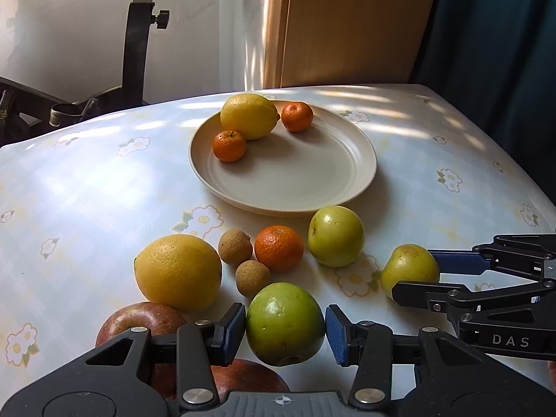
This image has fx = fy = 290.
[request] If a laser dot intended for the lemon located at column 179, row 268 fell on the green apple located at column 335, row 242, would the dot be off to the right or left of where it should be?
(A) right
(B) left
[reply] (A) right
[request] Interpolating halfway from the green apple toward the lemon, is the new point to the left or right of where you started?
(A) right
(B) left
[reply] (B) left
